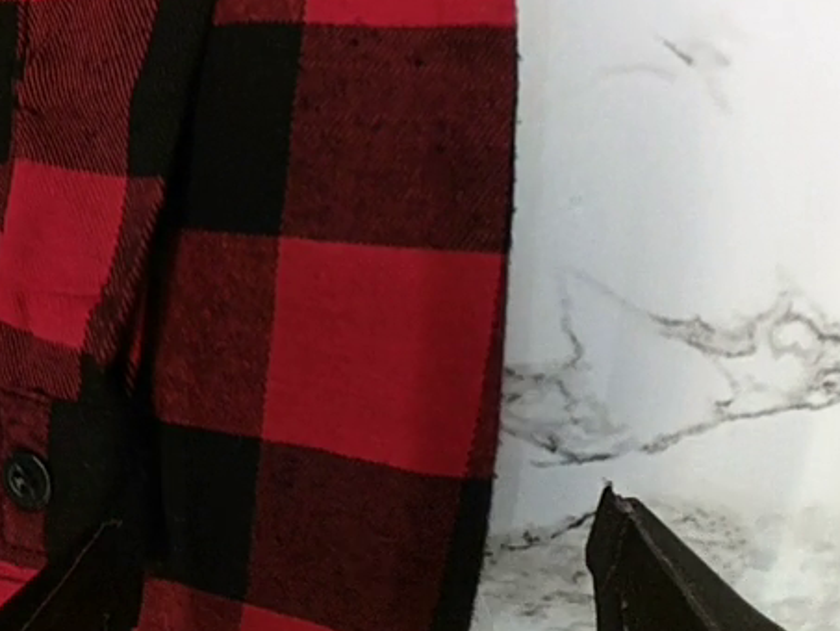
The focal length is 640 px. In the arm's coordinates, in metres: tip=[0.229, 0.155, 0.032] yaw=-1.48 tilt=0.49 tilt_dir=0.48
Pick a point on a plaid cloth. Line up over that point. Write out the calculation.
Plaid cloth: at (93, 36)
Spot straight below the gripper: (364, 526)
Gap right in the image ≈ -0.049 m
Gap up in the image ≈ 0.090 m
Image right, in the arm's axes = (cos(yaw), sin(yaw)) = (cos(-1.48), sin(-1.48)) = (0.091, -0.996)
Image up, in the arm's axes = (-sin(yaw), cos(yaw)) = (0.996, 0.091)
Move = gap right × image right + gap up × image up = -0.049 × (0.091, -0.996) + 0.090 × (0.996, 0.091) = (0.085, 0.057) m
New position = tip + move = (0.229, 0.155) + (0.085, 0.057) = (0.314, 0.212) m
Distance to move = √(0.085² + 0.057²) = 0.102 m
Lined up before the move (within 0.02 m)? 0.102 ≥ 0.02, so no
